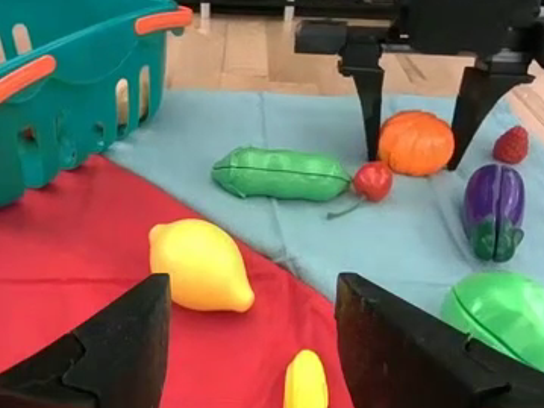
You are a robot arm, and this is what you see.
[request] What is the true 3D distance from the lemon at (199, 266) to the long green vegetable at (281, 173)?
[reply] Approximately 107 mm
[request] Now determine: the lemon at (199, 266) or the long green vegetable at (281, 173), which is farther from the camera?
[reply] The long green vegetable
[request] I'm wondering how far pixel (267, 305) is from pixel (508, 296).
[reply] Approximately 106 mm
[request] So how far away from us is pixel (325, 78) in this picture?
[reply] Approximately 494 mm
